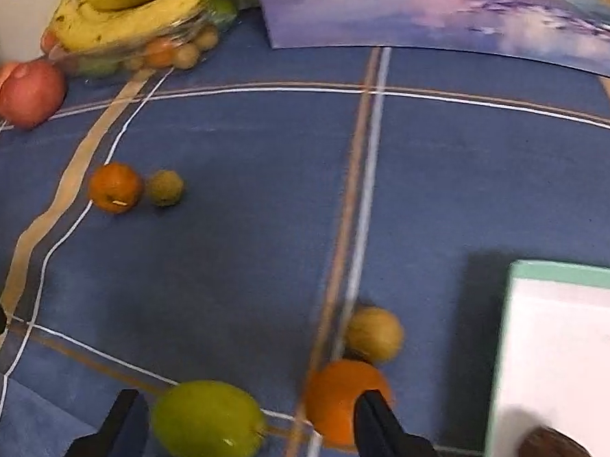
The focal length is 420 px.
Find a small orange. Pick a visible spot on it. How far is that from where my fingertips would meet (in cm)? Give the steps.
Where the fingertips would meet: at (250, 405), depth ≈ 12.9 cm
Small orange: at (334, 389), depth ≈ 16.1 cm
Forward = object depth - fingertip depth = 16.1 - 12.9 = 3.2 cm
Right of the fingertips ≈ 3.4 cm
Down from the fingertips ≈ 0.3 cm
Total distance = √(forward² + right² + down²) = √(3.2² + 3.4² + 0.3²) = 4.7 cm
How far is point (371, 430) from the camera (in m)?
0.095
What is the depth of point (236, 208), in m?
0.250
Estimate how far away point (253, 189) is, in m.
0.253
